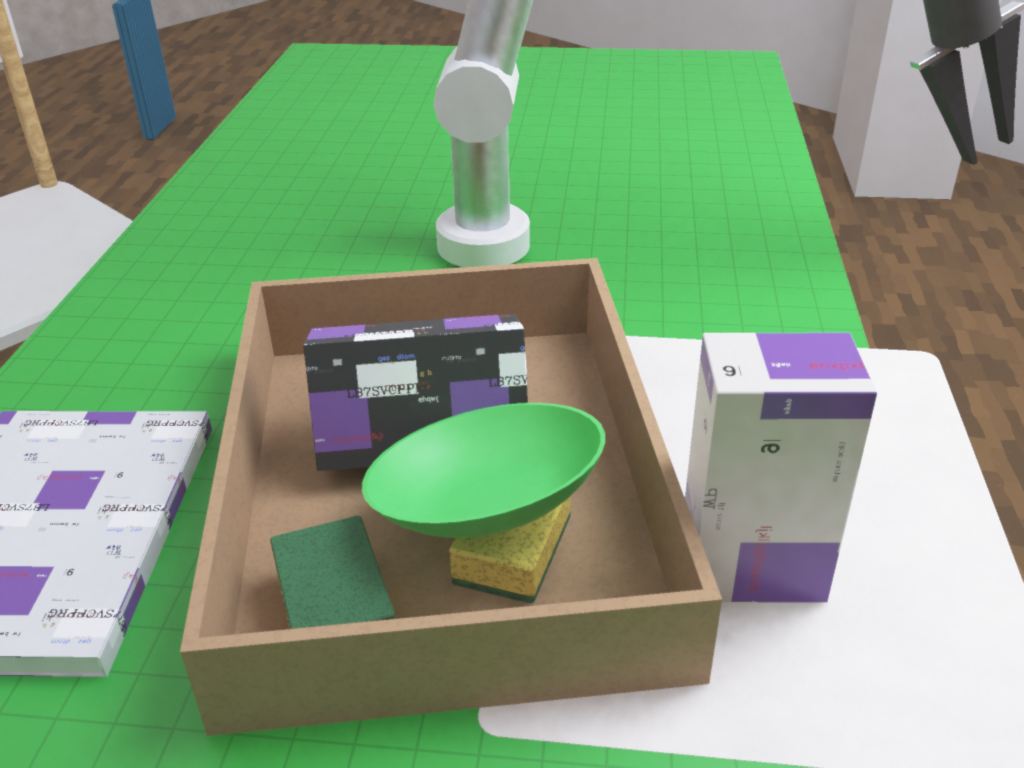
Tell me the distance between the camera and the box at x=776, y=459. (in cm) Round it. 60
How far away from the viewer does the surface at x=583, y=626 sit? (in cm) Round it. 57
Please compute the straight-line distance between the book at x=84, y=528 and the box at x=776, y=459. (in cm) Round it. 47
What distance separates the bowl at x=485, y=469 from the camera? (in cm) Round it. 72
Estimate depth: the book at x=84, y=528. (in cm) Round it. 71
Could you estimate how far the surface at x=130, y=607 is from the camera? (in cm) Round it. 67
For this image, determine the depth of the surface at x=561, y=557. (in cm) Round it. 70
